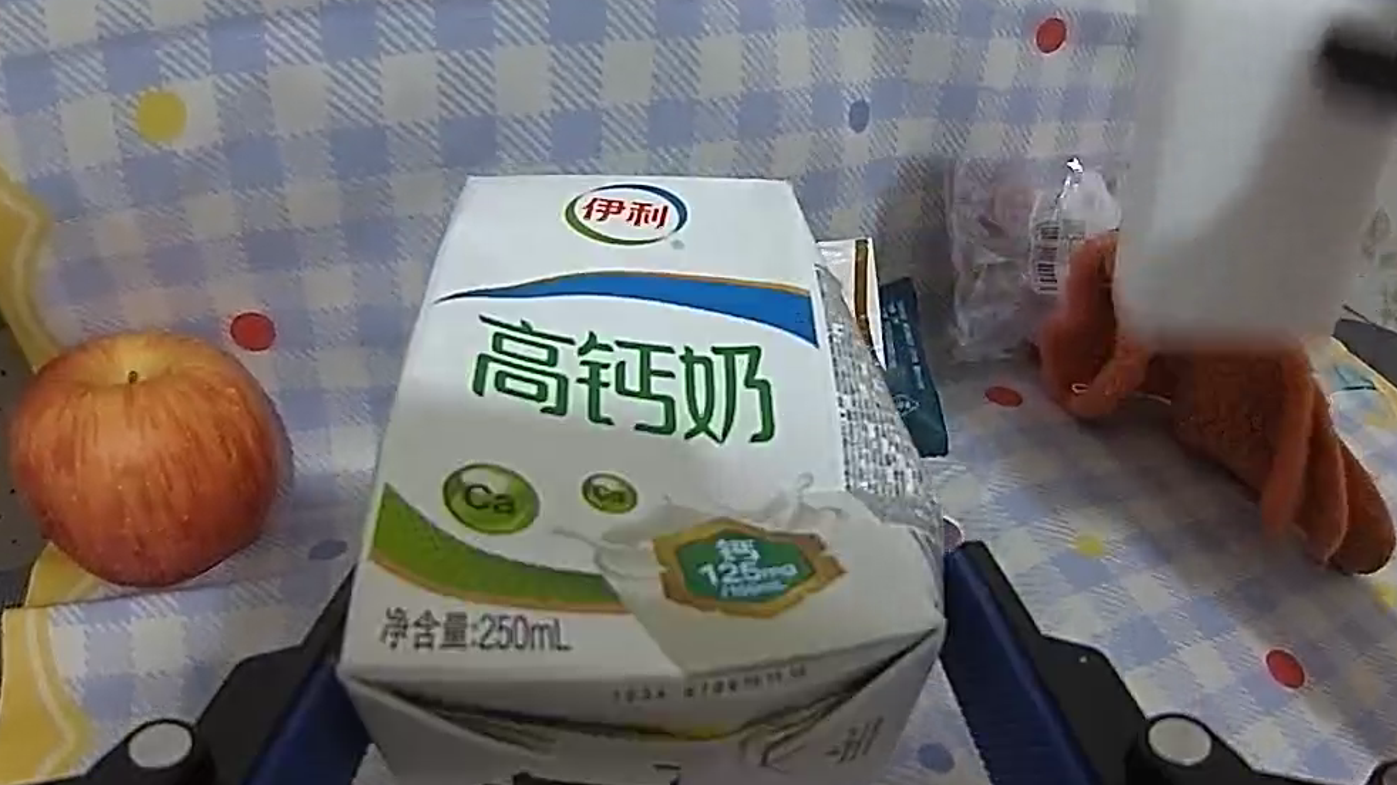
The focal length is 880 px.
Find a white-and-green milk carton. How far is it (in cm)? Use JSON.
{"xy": [650, 568], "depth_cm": 9.7}
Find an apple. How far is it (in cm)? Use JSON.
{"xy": [144, 452], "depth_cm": 19.8}
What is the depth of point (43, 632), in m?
0.192
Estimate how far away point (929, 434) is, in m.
0.284
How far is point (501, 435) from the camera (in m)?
0.112
